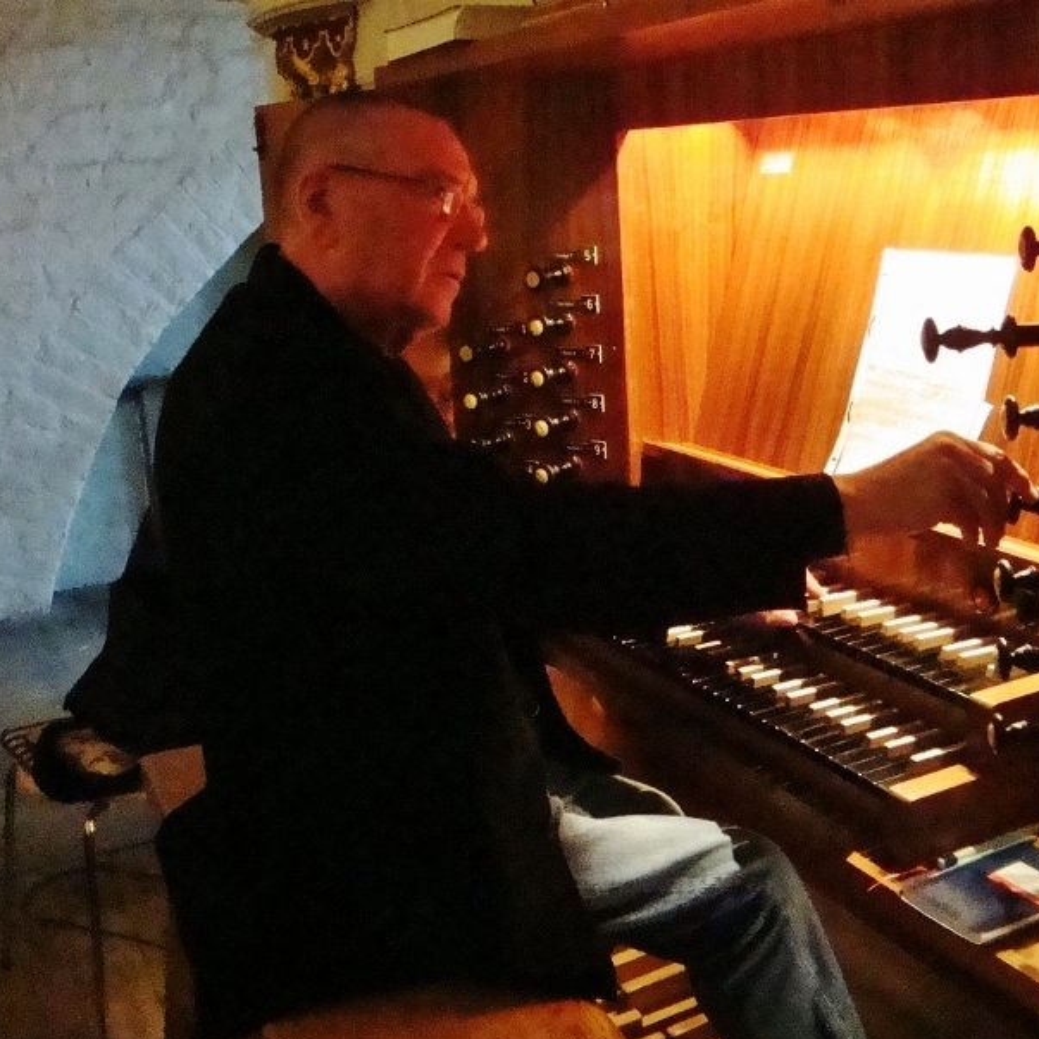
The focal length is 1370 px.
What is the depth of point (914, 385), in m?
1.549
